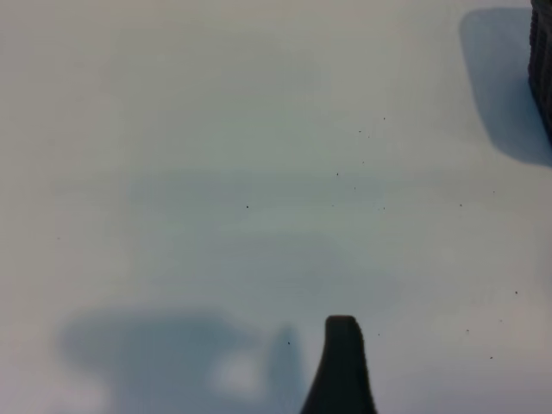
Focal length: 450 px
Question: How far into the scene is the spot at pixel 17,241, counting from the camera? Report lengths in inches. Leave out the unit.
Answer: 13.4

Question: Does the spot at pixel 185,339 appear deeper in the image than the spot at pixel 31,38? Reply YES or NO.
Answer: NO

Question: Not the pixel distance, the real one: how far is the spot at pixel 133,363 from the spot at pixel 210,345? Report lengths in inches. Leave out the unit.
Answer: 2.0

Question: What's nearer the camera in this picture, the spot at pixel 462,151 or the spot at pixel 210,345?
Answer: spot at pixel 210,345

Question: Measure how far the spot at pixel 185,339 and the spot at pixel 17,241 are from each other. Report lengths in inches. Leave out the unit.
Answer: 6.0

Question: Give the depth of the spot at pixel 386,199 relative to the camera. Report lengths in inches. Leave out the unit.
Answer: 14.3

